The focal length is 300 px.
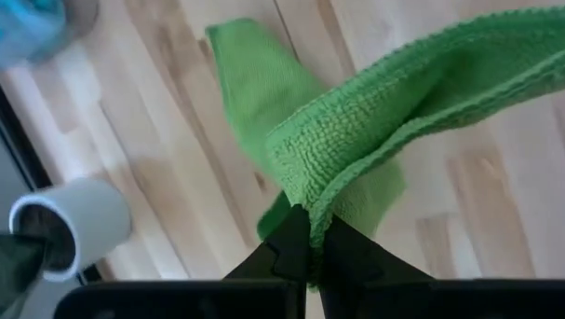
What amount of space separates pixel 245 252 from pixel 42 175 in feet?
0.936

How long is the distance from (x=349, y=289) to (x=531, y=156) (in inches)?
10.65

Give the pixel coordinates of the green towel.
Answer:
[328, 196]

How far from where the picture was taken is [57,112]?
36.4 cm

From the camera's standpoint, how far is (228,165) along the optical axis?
0.322 metres

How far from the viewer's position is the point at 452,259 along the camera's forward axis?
285 mm

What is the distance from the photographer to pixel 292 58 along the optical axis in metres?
0.278

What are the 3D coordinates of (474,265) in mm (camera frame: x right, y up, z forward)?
(181, -100, 281)

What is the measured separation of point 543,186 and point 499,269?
0.085 m

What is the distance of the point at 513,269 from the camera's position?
27.3 centimetres

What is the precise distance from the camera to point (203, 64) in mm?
304

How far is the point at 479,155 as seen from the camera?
0.851ft

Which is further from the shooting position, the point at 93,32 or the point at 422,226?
the point at 93,32

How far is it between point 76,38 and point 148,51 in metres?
0.093

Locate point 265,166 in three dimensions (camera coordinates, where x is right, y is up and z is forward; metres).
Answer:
(-0.017, -0.007, 0.309)

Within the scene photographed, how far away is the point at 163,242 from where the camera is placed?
1.206 ft

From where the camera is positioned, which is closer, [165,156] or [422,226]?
[422,226]

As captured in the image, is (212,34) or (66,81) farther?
(66,81)
